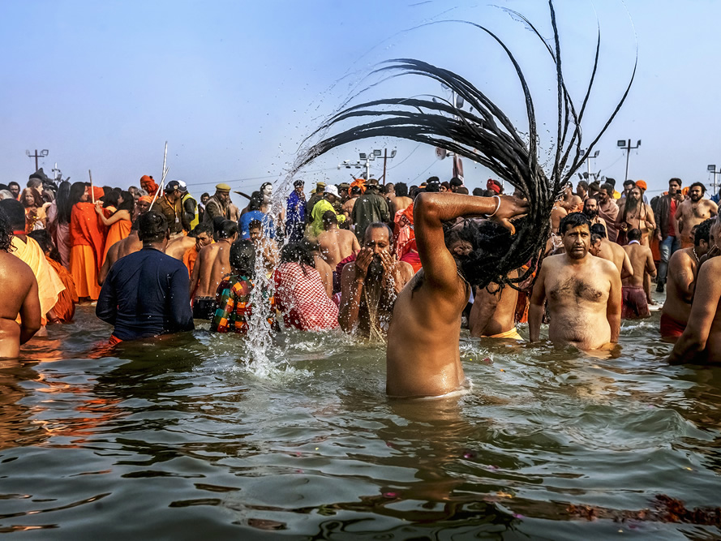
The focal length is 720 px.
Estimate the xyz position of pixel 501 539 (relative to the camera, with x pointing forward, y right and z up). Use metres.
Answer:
(2.68, 0.53, -1.00)

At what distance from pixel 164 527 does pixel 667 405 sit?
3.28m

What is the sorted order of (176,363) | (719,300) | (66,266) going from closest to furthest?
(719,300) < (176,363) < (66,266)

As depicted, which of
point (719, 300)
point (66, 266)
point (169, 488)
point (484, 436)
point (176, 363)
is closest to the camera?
point (169, 488)

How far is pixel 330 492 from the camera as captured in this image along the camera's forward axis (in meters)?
3.11

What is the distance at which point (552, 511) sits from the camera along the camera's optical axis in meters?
2.93

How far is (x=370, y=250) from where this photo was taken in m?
6.32

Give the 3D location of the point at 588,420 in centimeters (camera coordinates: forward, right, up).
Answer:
(426, 135, -89)

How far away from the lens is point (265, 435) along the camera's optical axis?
396cm

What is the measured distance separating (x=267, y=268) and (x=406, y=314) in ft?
12.8

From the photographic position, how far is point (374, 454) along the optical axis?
11.8ft

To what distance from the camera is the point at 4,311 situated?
5273mm

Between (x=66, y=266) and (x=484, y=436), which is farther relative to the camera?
(x=66, y=266)

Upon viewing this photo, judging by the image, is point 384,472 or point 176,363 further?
point 176,363

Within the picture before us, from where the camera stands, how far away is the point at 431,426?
12.8 feet

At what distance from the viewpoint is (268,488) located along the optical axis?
3.15m

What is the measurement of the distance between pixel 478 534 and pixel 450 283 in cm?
135

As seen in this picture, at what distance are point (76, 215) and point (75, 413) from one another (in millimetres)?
7866

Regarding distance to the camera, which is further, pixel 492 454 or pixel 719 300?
pixel 719 300

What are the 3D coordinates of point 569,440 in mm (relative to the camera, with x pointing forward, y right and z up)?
(3861, 1124, -914)

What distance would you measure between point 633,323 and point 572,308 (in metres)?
3.51

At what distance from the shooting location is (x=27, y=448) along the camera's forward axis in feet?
12.2

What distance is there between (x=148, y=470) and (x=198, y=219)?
11.2 m
